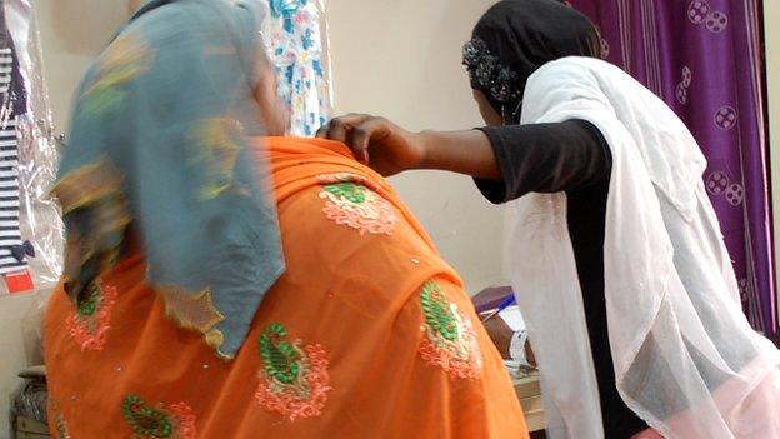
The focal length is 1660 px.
the paisley embroidery motif near (291, 375) width estimate: 0.09 m
the green embroidery on dress near (279, 355) width estimate: 0.04 m
est. length of the floral hair clip near (490, 73): 0.14 m
the green embroidery on dress near (279, 355) estimated length: 0.07 m
the floral hair clip near (490, 73)/the green embroidery on dress near (279, 355) farther from lens: the floral hair clip
